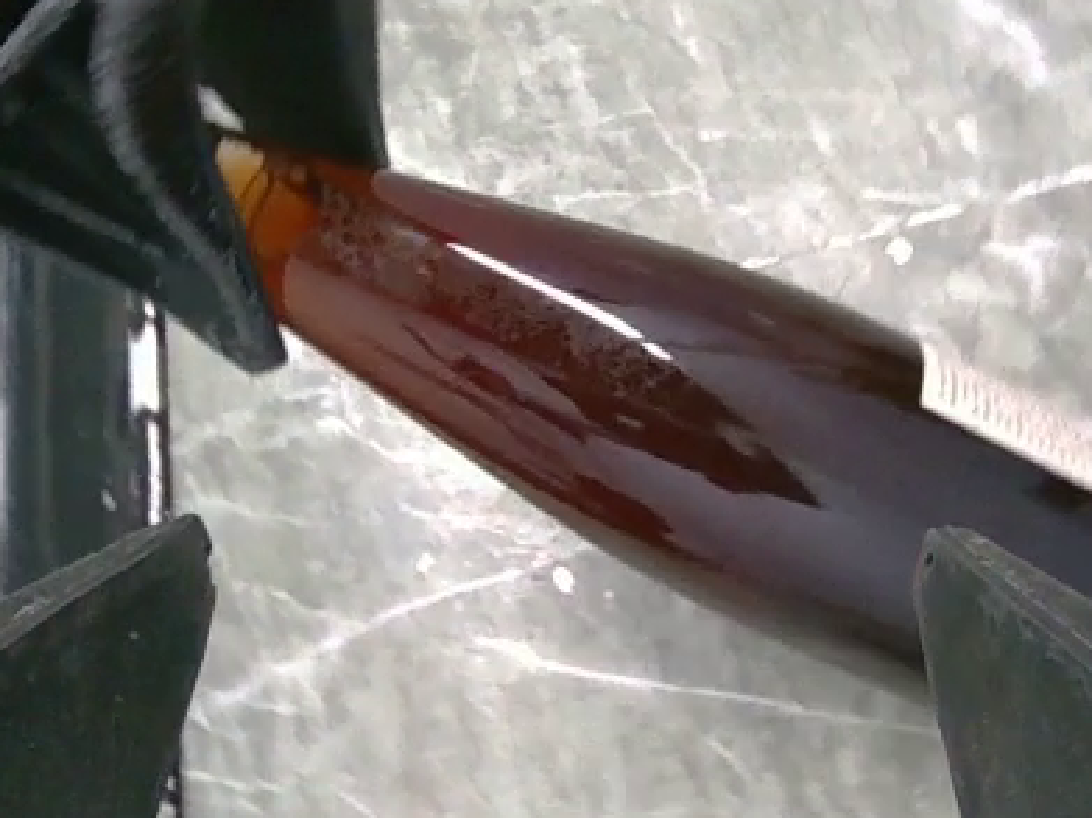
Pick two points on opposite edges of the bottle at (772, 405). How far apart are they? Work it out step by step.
Real span ≈ 6.7 cm
Edge pixels: (696, 597), (816, 297)
Apparent span = √((816 - 696)² + (597 - 297)²) = 323 px
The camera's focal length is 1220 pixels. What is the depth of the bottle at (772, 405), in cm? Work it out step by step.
Distance = focal length · real span / apparent span = 1220 · 6.7 / 323 = 25.3 cm
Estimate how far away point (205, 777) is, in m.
0.380
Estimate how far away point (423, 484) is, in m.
0.390
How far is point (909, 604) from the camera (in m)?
0.242
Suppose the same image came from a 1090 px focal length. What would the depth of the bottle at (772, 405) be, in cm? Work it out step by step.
Distance = focal length · real span / apparent span = 1090 · 6.7 / 323 = 22.6 cm
